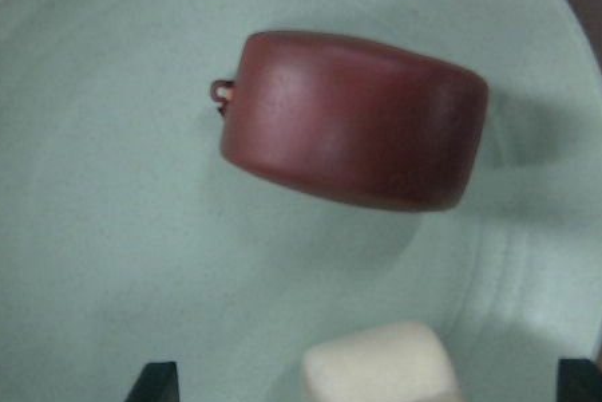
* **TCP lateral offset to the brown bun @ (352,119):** Left by 0.5 centimeters.
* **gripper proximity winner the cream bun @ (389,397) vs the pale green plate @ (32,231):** The cream bun.
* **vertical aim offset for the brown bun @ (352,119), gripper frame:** Up by 6.7 centimeters.
